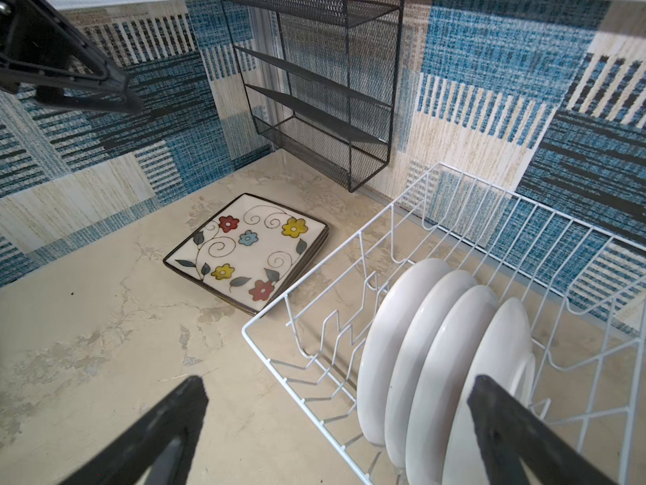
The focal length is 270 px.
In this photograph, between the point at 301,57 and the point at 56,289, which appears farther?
the point at 301,57

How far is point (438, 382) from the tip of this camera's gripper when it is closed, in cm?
16.4

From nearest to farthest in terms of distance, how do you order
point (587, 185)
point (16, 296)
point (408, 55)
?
point (587, 185)
point (408, 55)
point (16, 296)

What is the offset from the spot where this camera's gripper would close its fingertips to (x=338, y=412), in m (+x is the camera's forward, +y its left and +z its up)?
(0.259, -0.015, -0.155)

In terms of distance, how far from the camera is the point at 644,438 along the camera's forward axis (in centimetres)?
31.4

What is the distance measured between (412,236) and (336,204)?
185mm

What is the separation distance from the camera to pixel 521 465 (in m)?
0.078

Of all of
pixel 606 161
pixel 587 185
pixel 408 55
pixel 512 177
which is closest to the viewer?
pixel 606 161

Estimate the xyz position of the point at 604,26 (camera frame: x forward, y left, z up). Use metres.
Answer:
(0.289, -0.321, 0.229)

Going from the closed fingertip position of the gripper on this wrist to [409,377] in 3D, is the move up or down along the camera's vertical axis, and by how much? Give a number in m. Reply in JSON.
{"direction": "down", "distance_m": 0.055}

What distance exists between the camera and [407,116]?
52.7cm

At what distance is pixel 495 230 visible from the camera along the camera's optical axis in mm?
497

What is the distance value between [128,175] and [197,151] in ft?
0.529

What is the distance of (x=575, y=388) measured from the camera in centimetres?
35.4

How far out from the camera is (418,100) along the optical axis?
49.6cm

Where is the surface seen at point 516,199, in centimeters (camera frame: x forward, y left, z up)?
(44.8, -33.3, 6.9)

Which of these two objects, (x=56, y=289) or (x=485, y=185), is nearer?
(x=485, y=185)

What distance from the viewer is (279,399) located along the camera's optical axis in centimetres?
37.0

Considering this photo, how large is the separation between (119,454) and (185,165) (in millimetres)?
759

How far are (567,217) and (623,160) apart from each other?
0.096 m

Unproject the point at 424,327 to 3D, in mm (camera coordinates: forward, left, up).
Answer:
(232, -89, -69)

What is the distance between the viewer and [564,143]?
14.42 inches

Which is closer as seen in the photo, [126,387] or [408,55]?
[126,387]

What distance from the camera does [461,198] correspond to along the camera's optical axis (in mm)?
520

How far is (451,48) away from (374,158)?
23.3 cm

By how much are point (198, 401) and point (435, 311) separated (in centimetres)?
20.3

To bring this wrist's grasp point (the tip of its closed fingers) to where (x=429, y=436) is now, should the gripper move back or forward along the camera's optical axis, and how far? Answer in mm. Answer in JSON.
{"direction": "forward", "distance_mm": 125}
